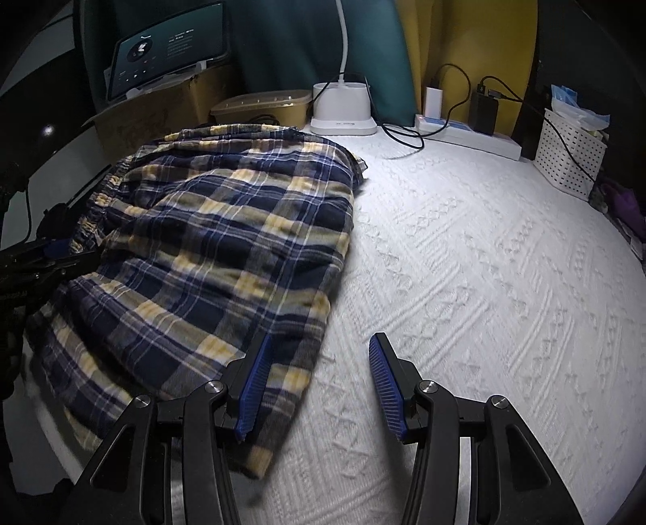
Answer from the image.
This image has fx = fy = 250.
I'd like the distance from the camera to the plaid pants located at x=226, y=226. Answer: 14.3 centimeters.
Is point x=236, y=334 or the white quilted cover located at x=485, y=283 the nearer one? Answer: Point x=236, y=334.
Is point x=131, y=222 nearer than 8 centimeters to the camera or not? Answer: No.
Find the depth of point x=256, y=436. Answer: 8.6 centimeters.
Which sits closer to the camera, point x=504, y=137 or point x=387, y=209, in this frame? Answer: Point x=387, y=209.
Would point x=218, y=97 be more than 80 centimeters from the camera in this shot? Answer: No.
